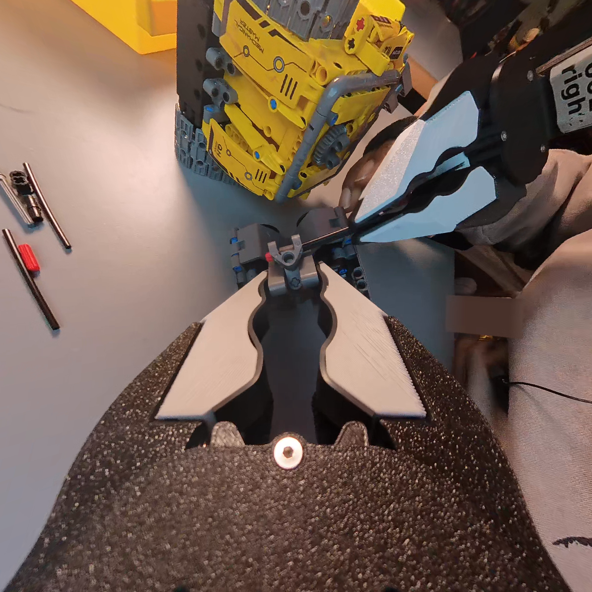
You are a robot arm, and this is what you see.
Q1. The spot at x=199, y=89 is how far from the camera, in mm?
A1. about 159 millimeters

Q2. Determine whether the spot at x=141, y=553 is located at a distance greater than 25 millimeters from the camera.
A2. yes

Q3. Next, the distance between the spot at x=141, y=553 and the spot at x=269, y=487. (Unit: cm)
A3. about 2.1 centimeters

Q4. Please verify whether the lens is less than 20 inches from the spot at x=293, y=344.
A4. yes

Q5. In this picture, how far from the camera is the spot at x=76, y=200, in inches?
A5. about 6.4 inches

